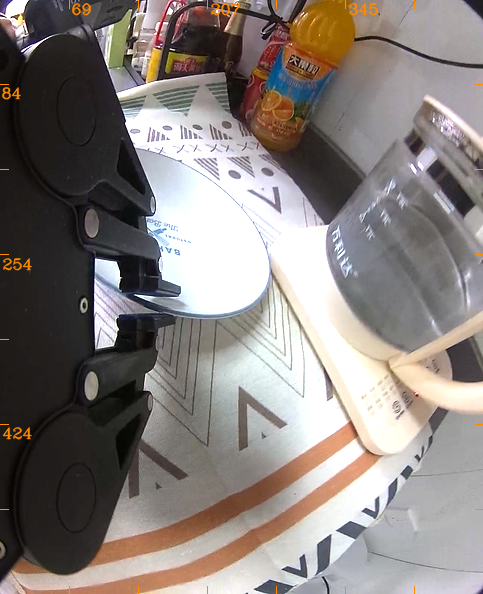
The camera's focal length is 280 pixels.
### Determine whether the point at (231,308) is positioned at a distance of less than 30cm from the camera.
Yes

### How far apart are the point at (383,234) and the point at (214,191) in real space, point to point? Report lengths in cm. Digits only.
13.5

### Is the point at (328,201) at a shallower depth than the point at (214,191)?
No

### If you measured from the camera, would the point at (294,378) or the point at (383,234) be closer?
point at (383,234)

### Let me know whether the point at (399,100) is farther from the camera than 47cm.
No

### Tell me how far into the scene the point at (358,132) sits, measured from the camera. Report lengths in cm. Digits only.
30.3

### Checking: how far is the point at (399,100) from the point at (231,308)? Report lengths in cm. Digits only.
33.7

